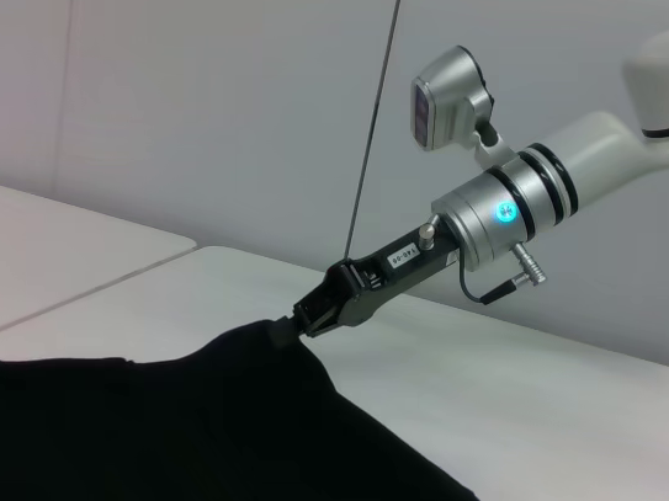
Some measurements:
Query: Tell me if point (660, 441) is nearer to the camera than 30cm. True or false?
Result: False
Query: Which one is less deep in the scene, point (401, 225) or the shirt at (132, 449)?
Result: shirt at (132, 449)
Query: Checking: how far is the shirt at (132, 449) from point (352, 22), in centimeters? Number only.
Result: 52.5
